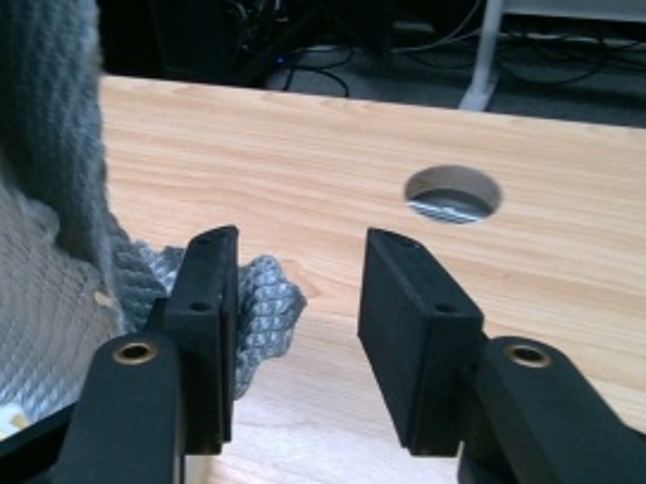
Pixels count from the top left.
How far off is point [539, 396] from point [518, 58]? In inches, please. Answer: 72.7 inches
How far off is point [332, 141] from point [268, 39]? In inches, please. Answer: 58.7 inches
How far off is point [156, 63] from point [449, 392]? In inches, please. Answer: 61.4 inches
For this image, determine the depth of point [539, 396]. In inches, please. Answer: 2.5 inches
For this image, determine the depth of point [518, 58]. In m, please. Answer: 1.716 meters
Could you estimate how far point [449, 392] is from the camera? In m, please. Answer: 0.080 meters
